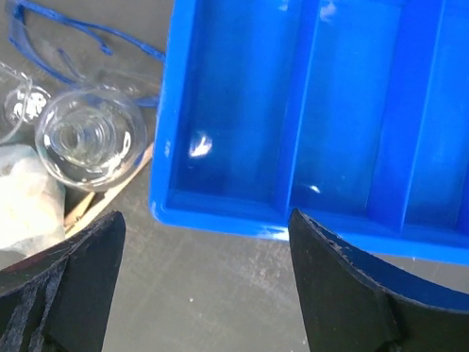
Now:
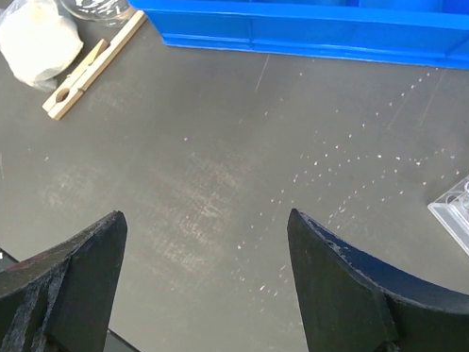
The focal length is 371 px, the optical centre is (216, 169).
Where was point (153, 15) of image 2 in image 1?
[169, 207]
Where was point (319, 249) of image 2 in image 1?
on the gripper
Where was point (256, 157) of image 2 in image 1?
[266, 319]
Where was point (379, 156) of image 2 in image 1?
hidden
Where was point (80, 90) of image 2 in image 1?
hidden
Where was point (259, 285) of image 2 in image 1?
out of view
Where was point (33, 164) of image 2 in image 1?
hidden
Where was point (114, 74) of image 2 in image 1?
hidden
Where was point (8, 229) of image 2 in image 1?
out of view
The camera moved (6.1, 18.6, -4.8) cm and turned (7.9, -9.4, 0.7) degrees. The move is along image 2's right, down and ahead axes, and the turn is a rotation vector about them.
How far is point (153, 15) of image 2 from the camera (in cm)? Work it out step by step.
Match in image 1: (169, 207)
Lens distortion: small
Corrected for the turn = (169, 207) rotated by (-7.9, 9.4, -0.7) degrees = (231, 260)
Shift in y = 260 - 15 = 245 px
Pixels from centre = 260 - 169 = 91 px
Depth = (focal length × move down - pixels from centre × move ahead) / shift = (371 × 18.6 - 91 × (-4.8)) / 245 = (6900.6 - (-436.8)) / 245 = 7337.4 / 245 = 29.9 cm
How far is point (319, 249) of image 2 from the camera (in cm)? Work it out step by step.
Match in image 1: it moves with the camera, so can't triangulate
Depth by eye ≈ 10.8 cm
